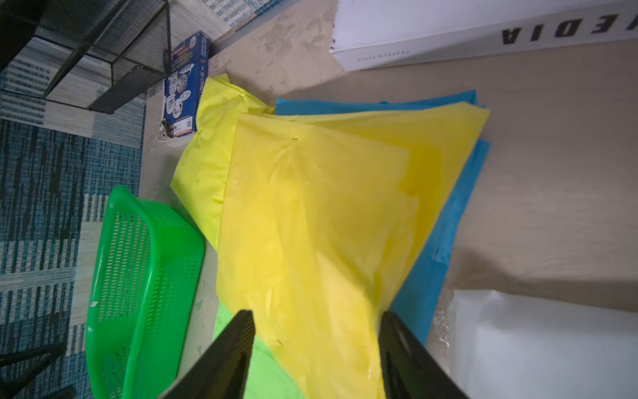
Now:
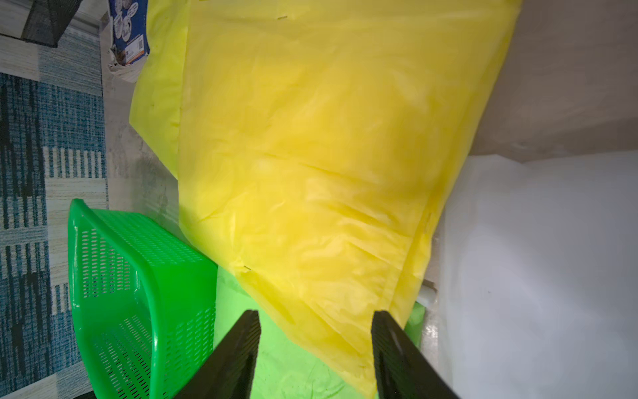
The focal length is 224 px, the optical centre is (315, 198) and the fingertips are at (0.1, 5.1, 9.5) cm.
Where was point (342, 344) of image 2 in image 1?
out of view
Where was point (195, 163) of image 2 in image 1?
[237, 241]
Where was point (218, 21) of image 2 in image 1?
[255, 132]
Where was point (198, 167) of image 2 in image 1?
[239, 245]
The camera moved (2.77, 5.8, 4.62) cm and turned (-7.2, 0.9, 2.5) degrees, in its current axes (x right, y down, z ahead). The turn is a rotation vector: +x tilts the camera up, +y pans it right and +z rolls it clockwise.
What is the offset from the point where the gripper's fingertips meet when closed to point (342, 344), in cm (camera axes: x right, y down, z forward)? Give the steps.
Same point in image 1: out of view, so can't triangulate
Estimated depth ~ 15.1 cm
Right of the camera ~ 1.8 cm
Down from the camera ~ 9.2 cm
From the fingertips = (right, down, depth) - fingertips = (1.8, 9.2, 15.1) - (0.1, 5.1, 9.5) = (1.7, 4.1, 5.6) cm
Would the fingertips close on that exact spot? no
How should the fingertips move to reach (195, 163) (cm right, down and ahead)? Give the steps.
Same point in image 1: (237, 241)
Lens distortion: small, but non-square pixels can throw off triangulation
Estimated depth ~ 25.4 cm
Right of the camera ~ -13.6 cm
Down from the camera ~ -3.7 cm
From the fingertips = (right, down, depth) - fingertips = (-13.6, -3.7, 25.4) - (0.1, 5.1, 9.5) = (-13.7, -8.8, 15.9) cm
Would the fingertips close on that exact spot? no
